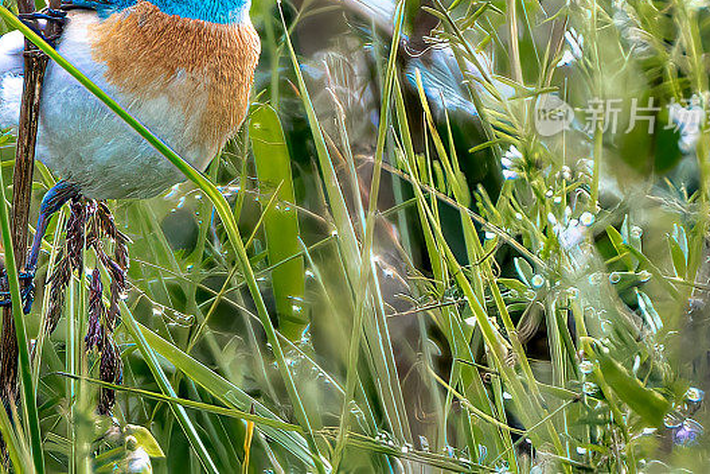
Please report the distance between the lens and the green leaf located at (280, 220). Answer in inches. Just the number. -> 19.0
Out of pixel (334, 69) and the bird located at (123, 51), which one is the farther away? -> pixel (334, 69)
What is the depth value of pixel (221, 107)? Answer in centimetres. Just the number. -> 39.7
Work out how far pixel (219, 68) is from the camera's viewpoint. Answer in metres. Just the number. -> 0.396
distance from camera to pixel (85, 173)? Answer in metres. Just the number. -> 0.374
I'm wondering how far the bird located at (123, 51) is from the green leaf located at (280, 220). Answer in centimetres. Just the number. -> 11.5
